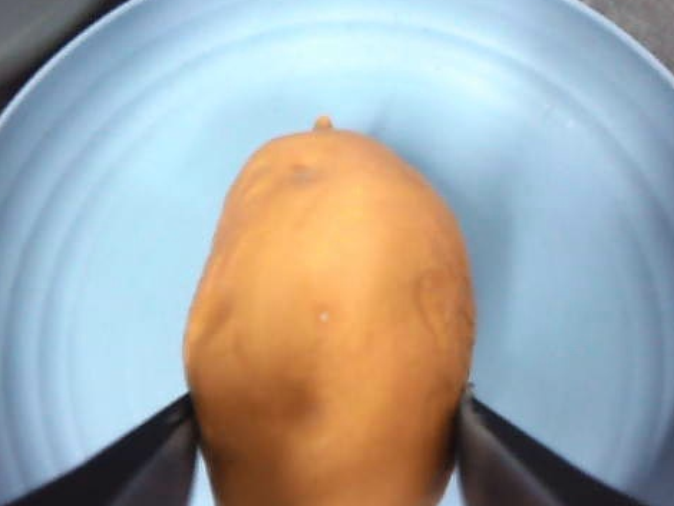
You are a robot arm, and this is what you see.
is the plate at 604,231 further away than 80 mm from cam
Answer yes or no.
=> Yes
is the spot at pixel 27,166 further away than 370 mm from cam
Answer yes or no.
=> No
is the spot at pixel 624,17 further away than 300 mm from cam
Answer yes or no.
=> No
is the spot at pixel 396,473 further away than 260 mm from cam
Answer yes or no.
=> No
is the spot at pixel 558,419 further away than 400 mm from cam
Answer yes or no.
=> No
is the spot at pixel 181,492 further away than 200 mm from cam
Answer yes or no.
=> No
